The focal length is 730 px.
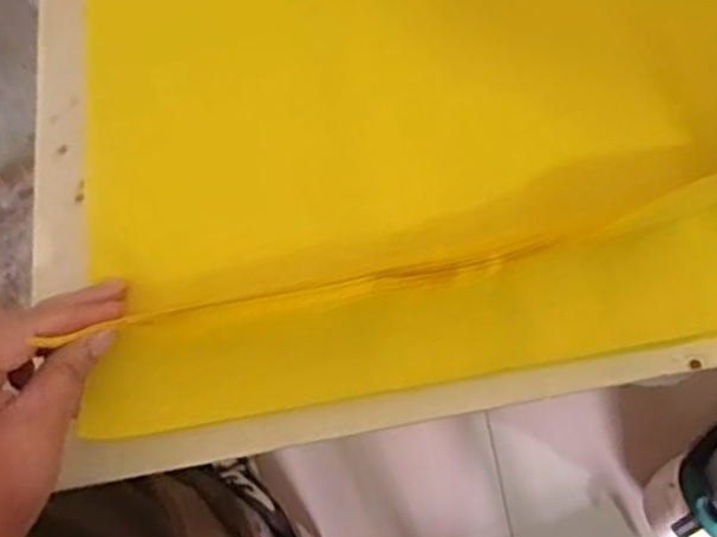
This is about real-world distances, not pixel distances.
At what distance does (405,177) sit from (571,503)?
0.52m

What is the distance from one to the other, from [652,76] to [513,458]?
0.50 meters

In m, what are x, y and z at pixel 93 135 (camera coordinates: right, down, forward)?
(-0.139, -0.074, 0.396)

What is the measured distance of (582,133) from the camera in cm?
36.0

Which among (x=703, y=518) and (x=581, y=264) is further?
(x=703, y=518)

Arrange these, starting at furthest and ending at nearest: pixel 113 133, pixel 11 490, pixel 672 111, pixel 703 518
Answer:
pixel 703 518 → pixel 113 133 → pixel 672 111 → pixel 11 490

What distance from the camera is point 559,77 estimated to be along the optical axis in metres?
0.37

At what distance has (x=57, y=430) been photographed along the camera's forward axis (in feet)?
1.10

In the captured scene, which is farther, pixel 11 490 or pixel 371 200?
pixel 371 200

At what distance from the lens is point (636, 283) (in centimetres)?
34.2

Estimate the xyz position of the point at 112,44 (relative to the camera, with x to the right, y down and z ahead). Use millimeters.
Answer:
(-133, -126, 402)

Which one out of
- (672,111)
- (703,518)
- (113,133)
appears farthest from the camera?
(703,518)

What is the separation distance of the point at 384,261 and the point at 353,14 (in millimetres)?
139

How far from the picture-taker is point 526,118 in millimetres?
364

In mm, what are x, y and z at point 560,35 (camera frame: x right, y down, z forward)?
(111, -127, 371)

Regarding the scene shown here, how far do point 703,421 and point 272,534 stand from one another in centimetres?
45.5

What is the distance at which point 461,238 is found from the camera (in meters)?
0.36

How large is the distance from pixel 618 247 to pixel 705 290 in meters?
0.05

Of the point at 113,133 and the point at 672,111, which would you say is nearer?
the point at 672,111

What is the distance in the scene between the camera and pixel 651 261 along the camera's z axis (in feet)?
1.12

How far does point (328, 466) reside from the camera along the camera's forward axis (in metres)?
0.78

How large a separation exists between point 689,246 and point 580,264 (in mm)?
54

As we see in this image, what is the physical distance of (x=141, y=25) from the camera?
1.314 ft
